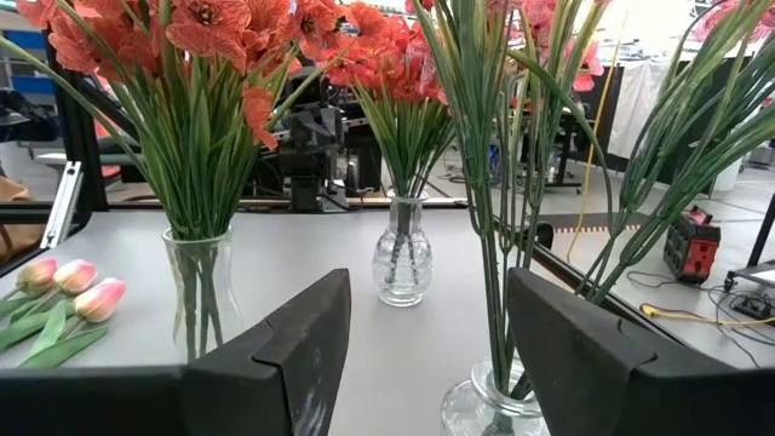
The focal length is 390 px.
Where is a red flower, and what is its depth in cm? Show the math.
Location: (257, 97)
Opposite edges: (257, 89), (261, 143)
Apparent span = sqrt((261 - 257)^2 + (143 - 89)^2) = 54 px
Actual span: about 3.0 cm
Distance from the camera = focal length * actual span / apparent span = 390 * 3.0 / 54 = 21.7 cm
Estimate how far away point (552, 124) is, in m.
0.214
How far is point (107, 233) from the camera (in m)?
0.616
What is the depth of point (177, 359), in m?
0.346
